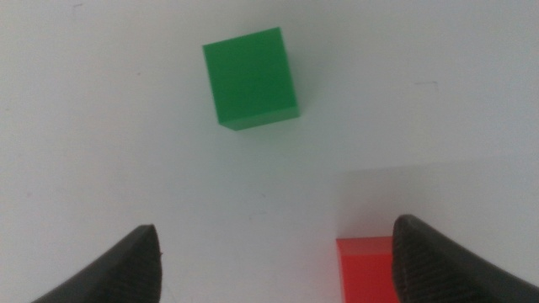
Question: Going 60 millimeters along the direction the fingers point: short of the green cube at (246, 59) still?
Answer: yes

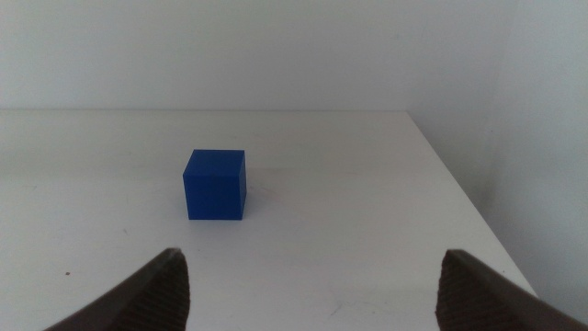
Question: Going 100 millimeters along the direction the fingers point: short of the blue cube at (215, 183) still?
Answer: yes

